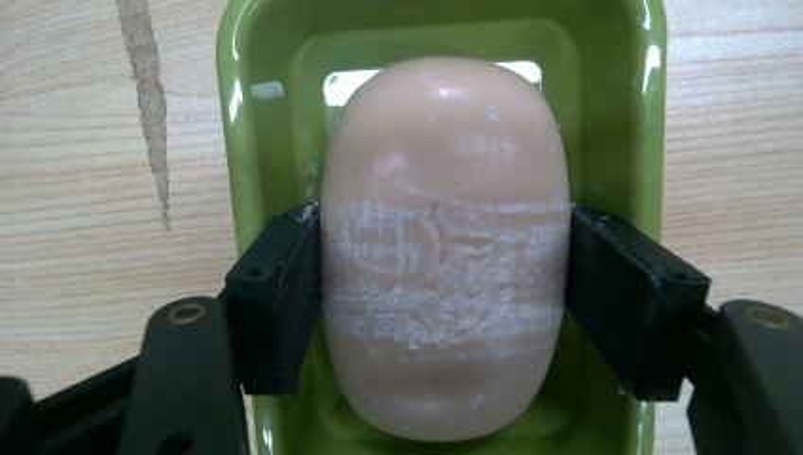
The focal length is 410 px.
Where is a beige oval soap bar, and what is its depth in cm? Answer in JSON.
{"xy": [444, 203], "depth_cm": 7.3}
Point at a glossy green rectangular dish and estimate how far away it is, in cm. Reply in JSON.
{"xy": [296, 44], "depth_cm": 10.3}
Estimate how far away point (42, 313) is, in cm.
13.3
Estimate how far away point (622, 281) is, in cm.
7.2
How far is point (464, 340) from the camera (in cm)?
7.7
